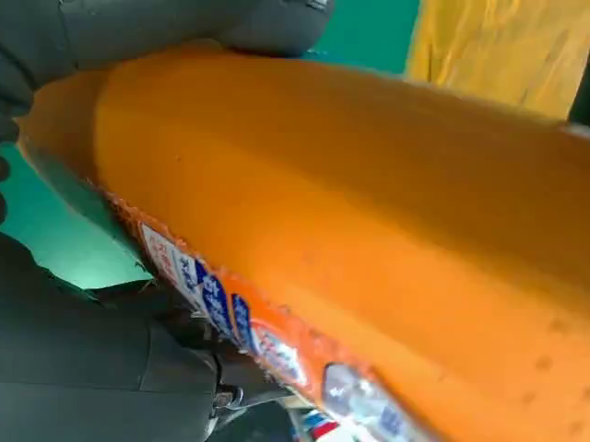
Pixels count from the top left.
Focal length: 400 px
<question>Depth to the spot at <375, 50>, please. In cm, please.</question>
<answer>36.4 cm</answer>
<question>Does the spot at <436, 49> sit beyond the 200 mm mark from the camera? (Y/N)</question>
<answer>Y</answer>
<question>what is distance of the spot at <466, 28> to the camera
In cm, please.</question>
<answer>38.3 cm</answer>
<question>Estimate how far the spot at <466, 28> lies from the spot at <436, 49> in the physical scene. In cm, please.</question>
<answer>3.2 cm</answer>
